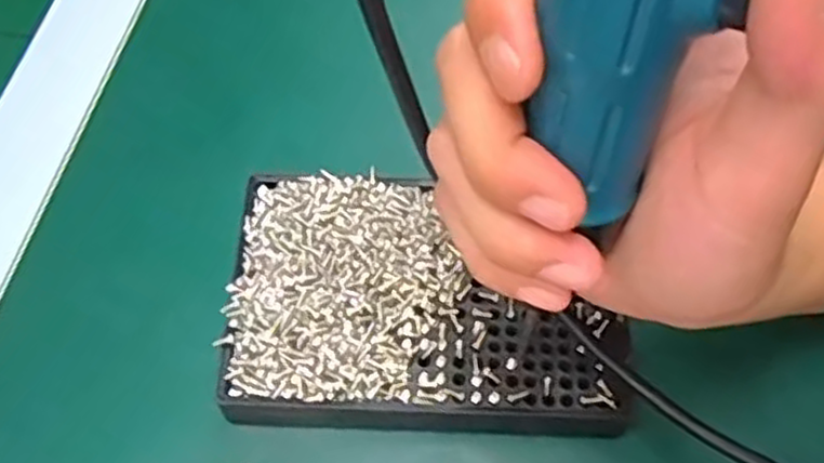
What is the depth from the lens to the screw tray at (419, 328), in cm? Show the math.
Opposite edges: (219, 379), (633, 393)
Physical size across the line of sight ≈ 14.7 cm
Size in the image = √((633 - 219)² + (393 - 379)²) = 414 px
Focal length ≈ 800 px
Depth = focal length × physical size / size in the image = 800 × 14.7 / 414 = 28.4 cm
